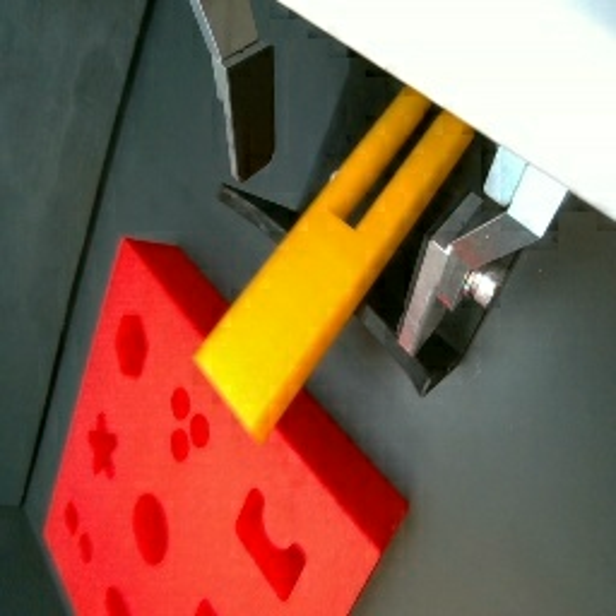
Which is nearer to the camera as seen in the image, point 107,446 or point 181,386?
point 181,386

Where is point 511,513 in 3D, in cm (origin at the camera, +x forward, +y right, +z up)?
(18.5, 10.4, -7.6)

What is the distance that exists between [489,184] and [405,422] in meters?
0.132

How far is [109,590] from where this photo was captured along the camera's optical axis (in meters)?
0.284

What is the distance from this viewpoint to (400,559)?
21.4 centimetres

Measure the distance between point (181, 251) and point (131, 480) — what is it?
0.442 ft

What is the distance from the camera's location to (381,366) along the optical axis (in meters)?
0.220

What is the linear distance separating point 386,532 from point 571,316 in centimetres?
11.5

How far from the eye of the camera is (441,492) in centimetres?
20.2

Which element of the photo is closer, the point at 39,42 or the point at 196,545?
the point at 196,545

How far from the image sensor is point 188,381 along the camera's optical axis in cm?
23.2

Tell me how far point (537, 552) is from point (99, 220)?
0.396m

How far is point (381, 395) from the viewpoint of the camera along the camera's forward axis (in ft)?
0.721

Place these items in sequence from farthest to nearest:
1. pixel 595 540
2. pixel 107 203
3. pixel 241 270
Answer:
1. pixel 107 203
2. pixel 241 270
3. pixel 595 540

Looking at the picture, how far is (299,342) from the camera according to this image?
14.6 centimetres

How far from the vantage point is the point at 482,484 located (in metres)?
0.192

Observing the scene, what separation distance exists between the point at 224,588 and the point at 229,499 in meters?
0.041

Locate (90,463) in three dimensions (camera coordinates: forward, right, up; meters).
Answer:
(0.293, -0.165, -0.090)

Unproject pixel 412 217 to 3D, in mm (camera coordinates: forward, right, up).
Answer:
(164, 49, 30)

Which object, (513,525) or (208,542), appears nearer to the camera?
(513,525)

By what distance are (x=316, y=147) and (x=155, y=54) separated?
7.17 inches

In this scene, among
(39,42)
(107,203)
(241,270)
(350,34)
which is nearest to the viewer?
(350,34)

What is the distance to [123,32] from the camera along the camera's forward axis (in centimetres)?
32.0
